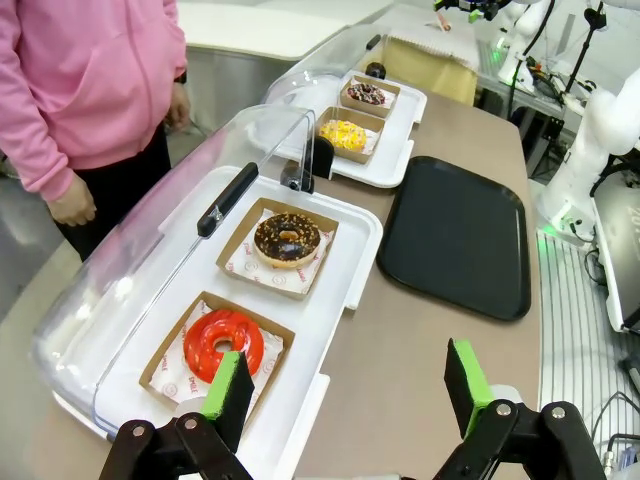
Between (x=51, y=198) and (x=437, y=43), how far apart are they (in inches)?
61.06

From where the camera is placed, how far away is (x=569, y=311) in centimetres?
68.8

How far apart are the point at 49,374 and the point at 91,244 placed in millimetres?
698

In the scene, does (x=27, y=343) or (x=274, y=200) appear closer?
(x=274, y=200)

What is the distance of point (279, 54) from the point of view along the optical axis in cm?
103.0

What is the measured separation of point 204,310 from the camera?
0.427 m

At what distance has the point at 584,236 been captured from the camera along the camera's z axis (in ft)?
2.697

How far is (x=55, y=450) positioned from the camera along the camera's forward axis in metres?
0.297

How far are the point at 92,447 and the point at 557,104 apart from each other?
6.881 ft

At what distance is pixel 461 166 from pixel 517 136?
327mm

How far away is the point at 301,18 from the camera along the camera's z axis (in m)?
1.347

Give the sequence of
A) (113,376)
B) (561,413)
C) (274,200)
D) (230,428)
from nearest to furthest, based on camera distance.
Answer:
(561,413), (230,428), (113,376), (274,200)

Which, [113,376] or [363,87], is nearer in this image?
[113,376]

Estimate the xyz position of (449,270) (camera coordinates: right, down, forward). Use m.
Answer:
(0.205, 0.040, 0.550)

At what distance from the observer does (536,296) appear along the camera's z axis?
0.533m

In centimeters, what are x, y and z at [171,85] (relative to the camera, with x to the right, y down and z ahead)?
(-32.8, -35.3, 70.3)

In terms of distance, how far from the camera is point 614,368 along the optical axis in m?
0.591

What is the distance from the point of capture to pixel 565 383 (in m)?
0.569

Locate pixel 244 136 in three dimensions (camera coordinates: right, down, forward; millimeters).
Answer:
(-87, -125, 399)

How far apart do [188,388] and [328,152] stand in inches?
17.33

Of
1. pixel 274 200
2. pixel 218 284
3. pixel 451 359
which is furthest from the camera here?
pixel 274 200

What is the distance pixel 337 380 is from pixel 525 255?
419mm

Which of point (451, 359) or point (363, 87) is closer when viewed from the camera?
point (451, 359)
